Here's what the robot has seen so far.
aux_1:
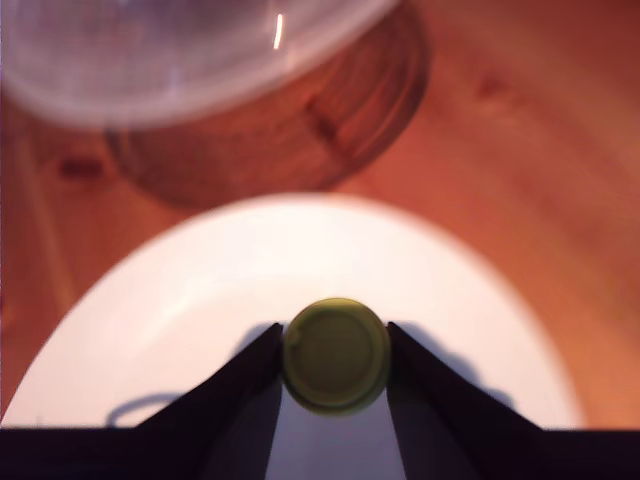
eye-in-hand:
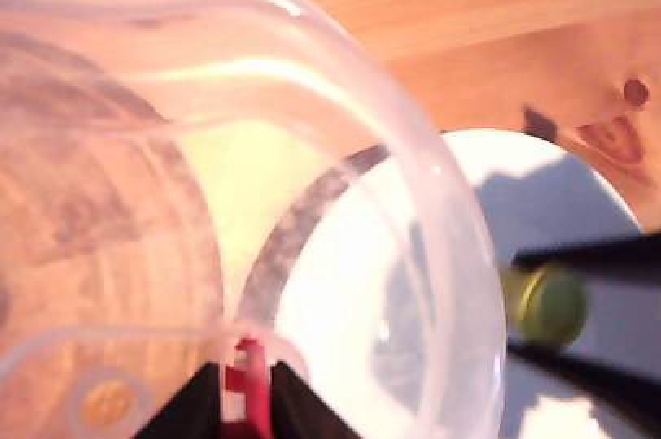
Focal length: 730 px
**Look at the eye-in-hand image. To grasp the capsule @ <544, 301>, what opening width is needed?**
2.9 cm

